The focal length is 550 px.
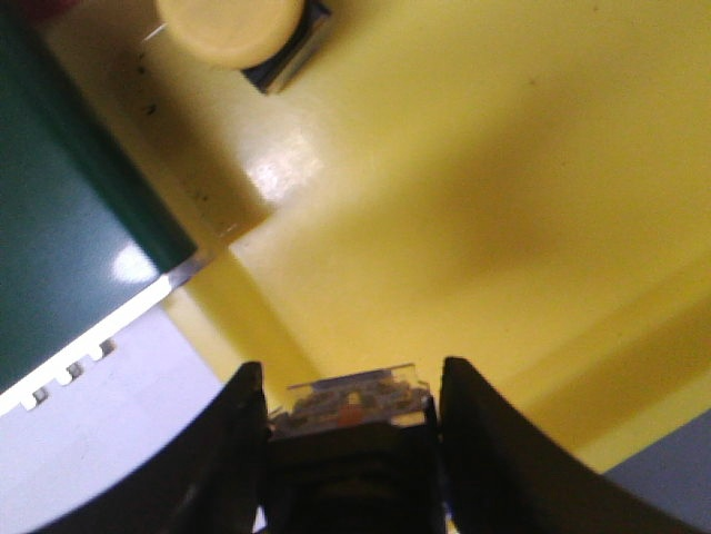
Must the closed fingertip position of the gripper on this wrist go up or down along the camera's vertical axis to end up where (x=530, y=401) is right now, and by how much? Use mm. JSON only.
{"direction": "down", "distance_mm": 32}

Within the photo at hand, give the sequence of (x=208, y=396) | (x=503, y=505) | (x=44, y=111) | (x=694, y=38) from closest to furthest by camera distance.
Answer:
(x=503, y=505)
(x=44, y=111)
(x=694, y=38)
(x=208, y=396)

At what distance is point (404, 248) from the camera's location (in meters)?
0.228

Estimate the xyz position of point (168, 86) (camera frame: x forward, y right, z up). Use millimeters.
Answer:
(217, -72, 66)

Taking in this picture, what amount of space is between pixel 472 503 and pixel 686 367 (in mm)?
165

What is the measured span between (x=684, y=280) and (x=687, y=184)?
40mm

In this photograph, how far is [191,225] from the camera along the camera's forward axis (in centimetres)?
18.4

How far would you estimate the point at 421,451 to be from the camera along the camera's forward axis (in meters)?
0.102

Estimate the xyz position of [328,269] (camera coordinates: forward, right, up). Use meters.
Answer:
(0.231, -0.010, -0.007)

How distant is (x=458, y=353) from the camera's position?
0.237 meters

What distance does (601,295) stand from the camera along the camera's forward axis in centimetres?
23.0

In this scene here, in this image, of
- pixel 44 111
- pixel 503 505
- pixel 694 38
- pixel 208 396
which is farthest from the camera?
pixel 208 396

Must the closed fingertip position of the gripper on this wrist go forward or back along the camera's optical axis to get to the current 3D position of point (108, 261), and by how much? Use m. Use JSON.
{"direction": "forward", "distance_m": 0.046}

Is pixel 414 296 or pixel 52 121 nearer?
pixel 52 121

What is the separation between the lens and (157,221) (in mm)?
167

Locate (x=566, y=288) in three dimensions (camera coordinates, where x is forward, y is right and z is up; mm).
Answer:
(229, 89, -15)

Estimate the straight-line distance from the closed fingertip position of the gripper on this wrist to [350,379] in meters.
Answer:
0.011

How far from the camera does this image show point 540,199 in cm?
22.2

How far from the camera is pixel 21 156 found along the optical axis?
15.6 cm

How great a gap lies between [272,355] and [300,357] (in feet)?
0.049

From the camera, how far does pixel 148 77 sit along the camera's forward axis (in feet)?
0.710

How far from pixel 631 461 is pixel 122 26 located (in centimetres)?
27.7

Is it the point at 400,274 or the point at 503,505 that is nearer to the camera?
the point at 503,505

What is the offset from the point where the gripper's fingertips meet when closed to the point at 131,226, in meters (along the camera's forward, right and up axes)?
(0.046, -0.068, 0.040)

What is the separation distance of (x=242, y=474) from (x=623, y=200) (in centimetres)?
19.2

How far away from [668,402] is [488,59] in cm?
14.8
